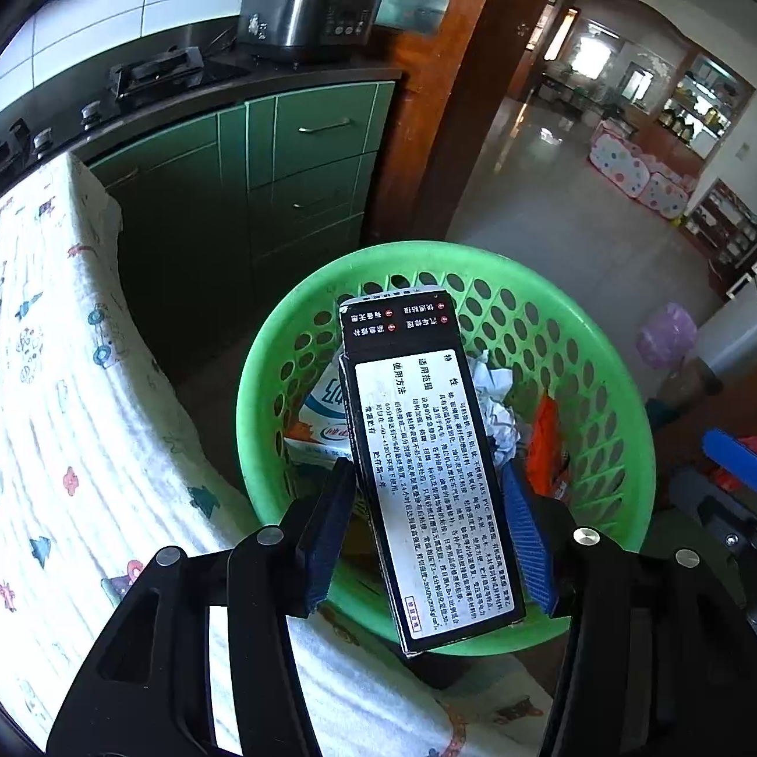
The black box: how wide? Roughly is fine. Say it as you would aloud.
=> four centimetres
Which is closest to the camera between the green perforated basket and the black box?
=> the black box
